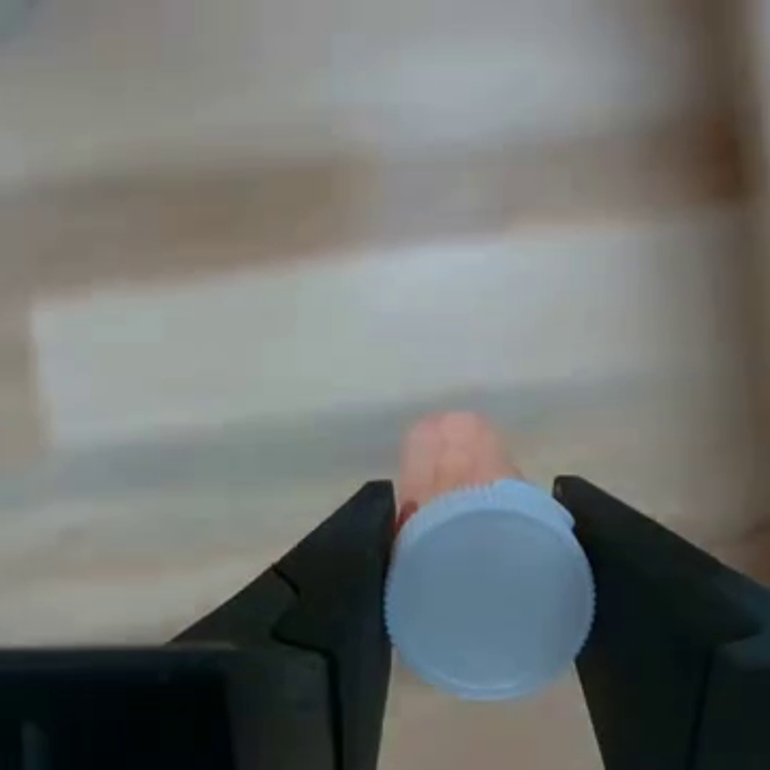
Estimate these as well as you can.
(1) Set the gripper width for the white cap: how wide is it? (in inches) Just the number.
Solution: 1.0
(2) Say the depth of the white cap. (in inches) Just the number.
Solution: 3.2
